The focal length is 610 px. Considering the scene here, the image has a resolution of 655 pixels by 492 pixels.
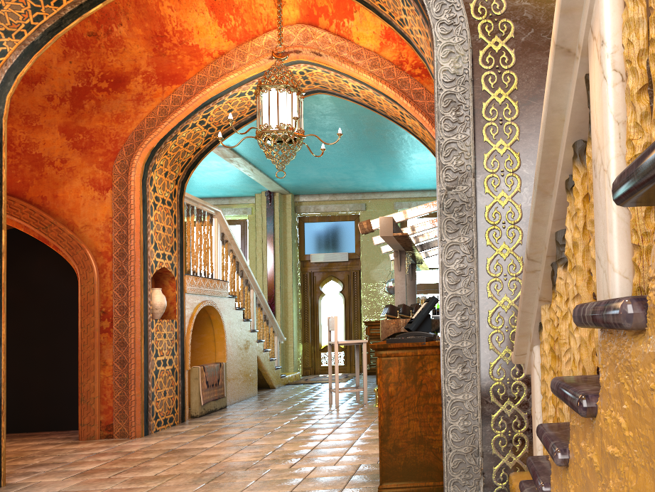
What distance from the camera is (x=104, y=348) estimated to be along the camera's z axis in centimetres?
779

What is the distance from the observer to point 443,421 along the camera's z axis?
3680 mm

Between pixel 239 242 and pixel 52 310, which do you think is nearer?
pixel 52 310

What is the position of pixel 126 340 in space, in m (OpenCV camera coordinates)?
(-2.22, 1.11, 7.72)

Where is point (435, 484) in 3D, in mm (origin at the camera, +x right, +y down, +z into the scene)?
(698, 1553, 3805)

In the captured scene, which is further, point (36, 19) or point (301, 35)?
point (301, 35)

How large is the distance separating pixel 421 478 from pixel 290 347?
11239 mm

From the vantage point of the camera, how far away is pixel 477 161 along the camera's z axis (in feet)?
12.9

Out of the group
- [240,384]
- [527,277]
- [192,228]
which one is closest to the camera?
[527,277]

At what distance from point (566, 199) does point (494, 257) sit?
2.00 m

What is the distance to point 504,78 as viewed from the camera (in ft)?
13.0

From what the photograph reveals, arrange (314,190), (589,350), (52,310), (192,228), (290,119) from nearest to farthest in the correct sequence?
(589,350), (290,119), (52,310), (192,228), (314,190)

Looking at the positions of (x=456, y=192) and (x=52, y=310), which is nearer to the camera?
(x=456, y=192)

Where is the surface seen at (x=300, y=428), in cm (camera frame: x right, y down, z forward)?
(-29, 213, 723)

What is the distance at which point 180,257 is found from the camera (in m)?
8.82

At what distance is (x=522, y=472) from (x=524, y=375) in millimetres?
622

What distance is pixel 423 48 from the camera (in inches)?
195

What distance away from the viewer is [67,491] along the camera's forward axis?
5129mm

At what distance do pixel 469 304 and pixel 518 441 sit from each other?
3.12ft

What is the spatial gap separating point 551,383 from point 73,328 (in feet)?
26.8

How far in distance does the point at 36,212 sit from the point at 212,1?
3127 millimetres

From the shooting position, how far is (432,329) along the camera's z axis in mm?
12217

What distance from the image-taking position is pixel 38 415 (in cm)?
873
